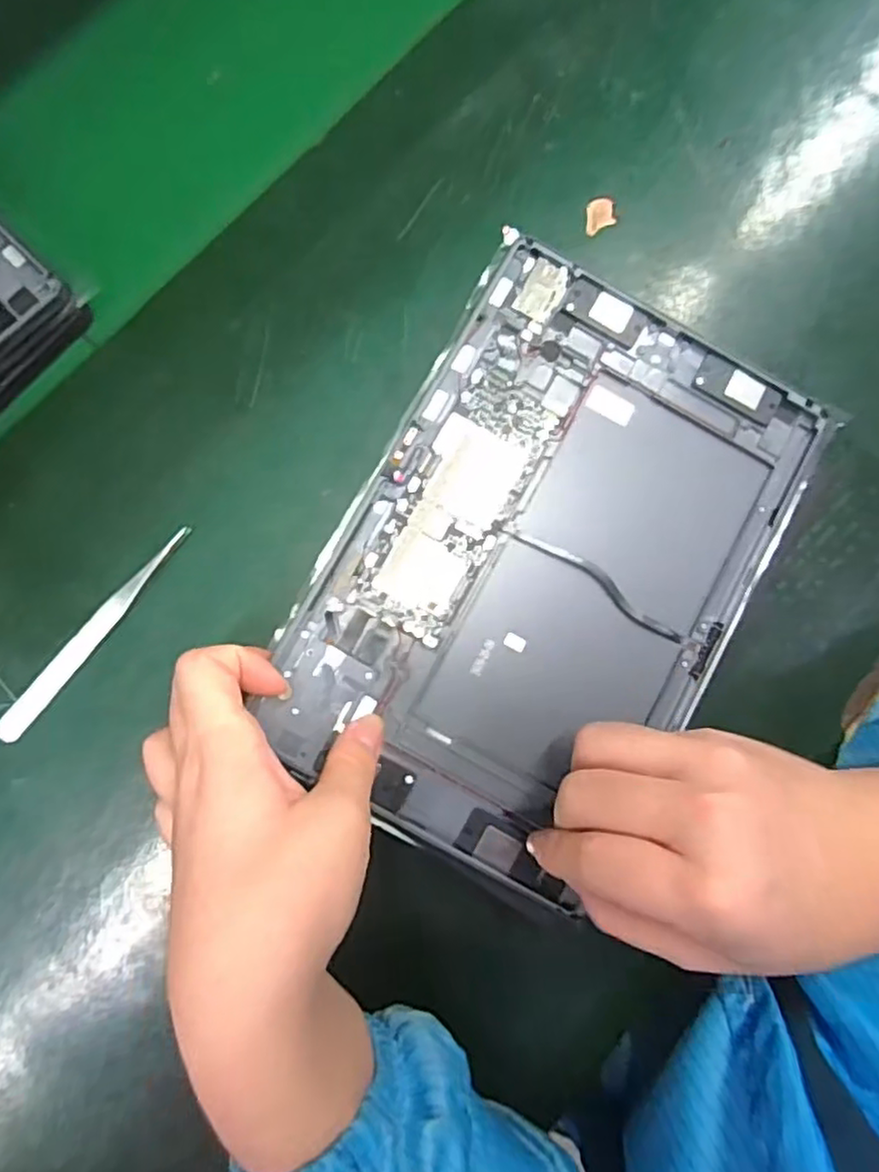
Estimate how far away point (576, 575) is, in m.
0.29
